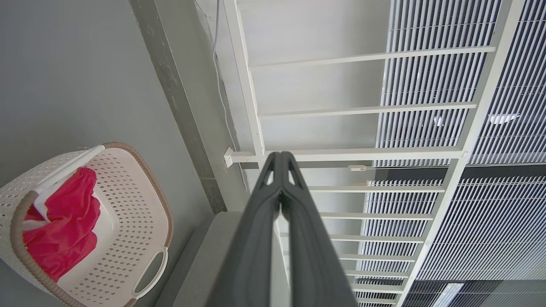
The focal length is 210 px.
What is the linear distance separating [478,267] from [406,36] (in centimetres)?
161.5

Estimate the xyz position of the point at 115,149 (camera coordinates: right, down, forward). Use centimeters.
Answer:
(-28.8, 0.6, 37.6)

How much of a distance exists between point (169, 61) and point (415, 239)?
1.426 meters

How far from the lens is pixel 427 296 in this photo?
1.541m

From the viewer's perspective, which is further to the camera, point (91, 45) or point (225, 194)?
point (225, 194)

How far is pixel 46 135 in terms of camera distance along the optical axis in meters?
0.367

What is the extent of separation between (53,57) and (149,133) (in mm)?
283

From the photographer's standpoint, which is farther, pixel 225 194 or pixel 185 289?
pixel 225 194

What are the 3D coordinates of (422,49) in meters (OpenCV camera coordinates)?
(0.508, -0.328, 0.691)

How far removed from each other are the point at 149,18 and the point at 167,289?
785 mm

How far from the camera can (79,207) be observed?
0.332 meters

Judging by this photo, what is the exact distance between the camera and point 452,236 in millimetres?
1181

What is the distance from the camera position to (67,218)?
307 millimetres

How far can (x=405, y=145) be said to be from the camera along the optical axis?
92.2 cm

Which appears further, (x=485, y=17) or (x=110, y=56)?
(x=485, y=17)

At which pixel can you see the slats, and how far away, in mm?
(453, 120), 829 mm

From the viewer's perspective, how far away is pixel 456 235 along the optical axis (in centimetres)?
117.3

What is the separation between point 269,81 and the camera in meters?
1.027
